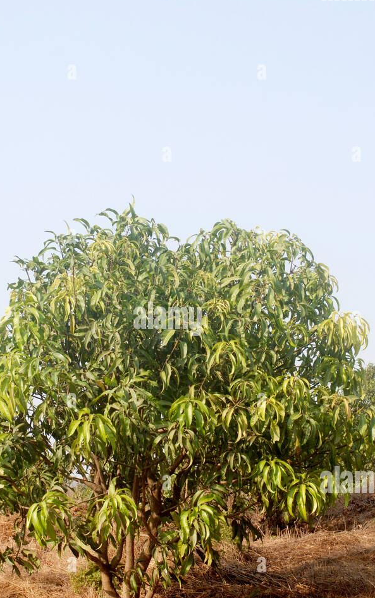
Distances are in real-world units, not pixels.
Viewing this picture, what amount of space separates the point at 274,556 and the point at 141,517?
15.5 feet

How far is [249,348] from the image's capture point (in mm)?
5631

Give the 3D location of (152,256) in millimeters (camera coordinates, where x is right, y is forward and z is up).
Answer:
(-308, 6164, 370)

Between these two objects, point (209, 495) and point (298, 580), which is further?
point (298, 580)

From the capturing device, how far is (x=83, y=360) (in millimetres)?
5773

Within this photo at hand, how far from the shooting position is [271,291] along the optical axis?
5578 millimetres

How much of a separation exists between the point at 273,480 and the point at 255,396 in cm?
66

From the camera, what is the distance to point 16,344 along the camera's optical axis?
223 inches

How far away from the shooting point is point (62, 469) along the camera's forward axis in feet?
19.2

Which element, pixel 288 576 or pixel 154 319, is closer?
pixel 154 319

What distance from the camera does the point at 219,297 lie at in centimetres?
593

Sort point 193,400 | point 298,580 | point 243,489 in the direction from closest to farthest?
1. point 193,400
2. point 243,489
3. point 298,580

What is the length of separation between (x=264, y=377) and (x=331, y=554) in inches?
241

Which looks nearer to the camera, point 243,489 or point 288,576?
point 243,489

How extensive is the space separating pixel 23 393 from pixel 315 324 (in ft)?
8.37

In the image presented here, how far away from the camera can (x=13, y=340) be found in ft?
19.1

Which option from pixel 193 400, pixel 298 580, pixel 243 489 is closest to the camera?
pixel 193 400

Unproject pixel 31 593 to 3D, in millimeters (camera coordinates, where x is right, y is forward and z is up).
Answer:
(-1793, 7897, -3402)

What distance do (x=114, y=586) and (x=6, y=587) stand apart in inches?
79.3

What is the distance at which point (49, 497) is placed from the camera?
5.04 m

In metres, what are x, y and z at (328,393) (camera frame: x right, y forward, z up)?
(1.11, 5.57, -0.75)

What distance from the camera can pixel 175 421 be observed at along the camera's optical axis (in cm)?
517

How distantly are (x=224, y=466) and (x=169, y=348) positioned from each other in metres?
1.06
